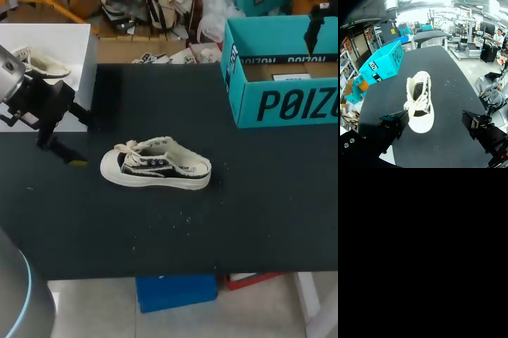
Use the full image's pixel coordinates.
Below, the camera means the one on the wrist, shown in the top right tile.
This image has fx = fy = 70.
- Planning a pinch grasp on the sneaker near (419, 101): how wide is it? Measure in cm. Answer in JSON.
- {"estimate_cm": 8.5}
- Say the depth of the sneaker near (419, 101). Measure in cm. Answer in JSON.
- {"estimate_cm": 21.2}
